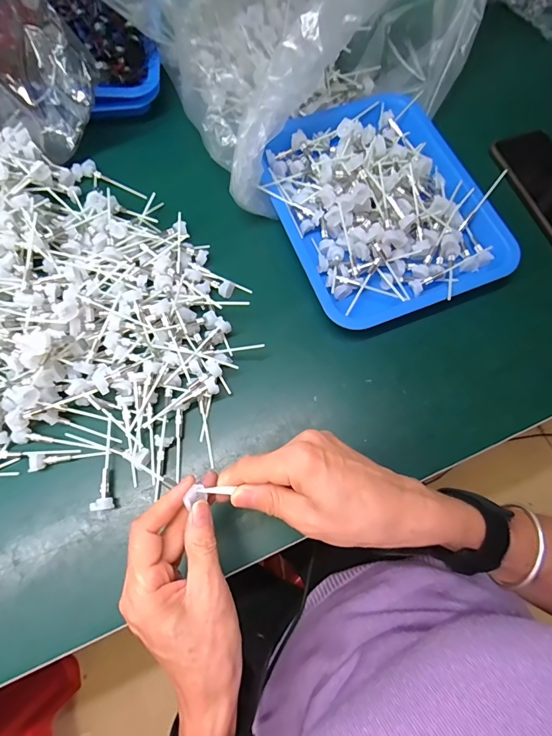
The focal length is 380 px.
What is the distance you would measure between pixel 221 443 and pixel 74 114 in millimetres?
424

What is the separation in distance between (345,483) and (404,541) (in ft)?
0.158

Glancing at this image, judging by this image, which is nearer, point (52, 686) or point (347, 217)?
point (347, 217)

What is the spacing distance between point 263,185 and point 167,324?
0.653 ft

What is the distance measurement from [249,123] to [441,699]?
19.09 inches

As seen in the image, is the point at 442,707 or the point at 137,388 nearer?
the point at 442,707

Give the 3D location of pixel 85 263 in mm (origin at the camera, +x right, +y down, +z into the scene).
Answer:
(-202, -111, 404)

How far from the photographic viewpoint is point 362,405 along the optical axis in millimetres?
379

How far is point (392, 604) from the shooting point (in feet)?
1.212

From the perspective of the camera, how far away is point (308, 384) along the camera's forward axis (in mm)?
385

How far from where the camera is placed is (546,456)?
1.153m

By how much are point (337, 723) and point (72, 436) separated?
310 mm

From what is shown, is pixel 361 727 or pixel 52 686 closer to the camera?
pixel 361 727

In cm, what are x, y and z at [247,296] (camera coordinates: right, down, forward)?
(-3.1, -7.9, 42.3)

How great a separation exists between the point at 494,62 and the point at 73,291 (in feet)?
2.276

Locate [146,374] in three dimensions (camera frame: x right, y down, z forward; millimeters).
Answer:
(-125, 6, 367)

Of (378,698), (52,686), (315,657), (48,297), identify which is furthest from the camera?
(52,686)

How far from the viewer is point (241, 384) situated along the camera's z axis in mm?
383

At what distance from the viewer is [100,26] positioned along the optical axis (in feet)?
1.682

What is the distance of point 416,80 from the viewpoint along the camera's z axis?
0.500 m

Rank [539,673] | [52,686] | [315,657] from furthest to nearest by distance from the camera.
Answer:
[52,686] > [315,657] > [539,673]

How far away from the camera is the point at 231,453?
0.363m

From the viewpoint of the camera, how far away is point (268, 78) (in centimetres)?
36.7
